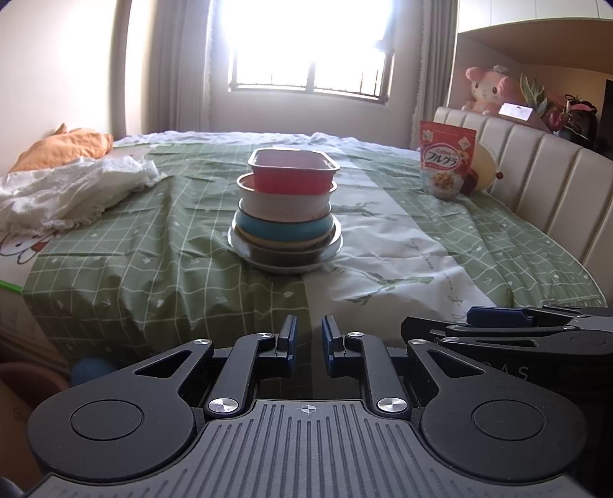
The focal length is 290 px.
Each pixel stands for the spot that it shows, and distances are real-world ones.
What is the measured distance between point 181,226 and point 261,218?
20.0cm

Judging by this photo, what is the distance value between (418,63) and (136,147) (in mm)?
2324

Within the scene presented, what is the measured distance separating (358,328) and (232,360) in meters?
0.28

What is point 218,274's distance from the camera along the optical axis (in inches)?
15.65

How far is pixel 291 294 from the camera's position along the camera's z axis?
14.69 inches

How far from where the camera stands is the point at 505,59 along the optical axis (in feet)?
4.01

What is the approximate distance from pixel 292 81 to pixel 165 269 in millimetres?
2412

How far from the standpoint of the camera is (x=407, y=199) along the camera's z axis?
2.568 feet

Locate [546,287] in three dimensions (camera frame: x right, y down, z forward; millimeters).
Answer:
(494, 71, 436)

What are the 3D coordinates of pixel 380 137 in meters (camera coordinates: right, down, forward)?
(0.659, -1.038, 2.378)

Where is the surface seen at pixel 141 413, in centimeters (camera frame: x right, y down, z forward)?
(-3.9, 3.8, 5.1)

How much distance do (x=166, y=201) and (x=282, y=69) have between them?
2.19 m

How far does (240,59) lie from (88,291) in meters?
2.51

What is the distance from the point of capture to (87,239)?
0.44m

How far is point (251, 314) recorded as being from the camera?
34.4 centimetres

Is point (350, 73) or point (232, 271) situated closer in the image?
point (232, 271)

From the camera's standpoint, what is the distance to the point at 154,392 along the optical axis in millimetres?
60

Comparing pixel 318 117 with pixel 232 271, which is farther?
pixel 318 117

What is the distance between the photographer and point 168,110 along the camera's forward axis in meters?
2.09

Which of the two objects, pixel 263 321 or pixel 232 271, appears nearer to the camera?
pixel 263 321

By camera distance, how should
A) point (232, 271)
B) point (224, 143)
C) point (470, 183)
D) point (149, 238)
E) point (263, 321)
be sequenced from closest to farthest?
point (263, 321), point (232, 271), point (149, 238), point (470, 183), point (224, 143)

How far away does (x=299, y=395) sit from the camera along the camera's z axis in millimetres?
374

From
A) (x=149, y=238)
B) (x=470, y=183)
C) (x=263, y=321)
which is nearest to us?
(x=263, y=321)
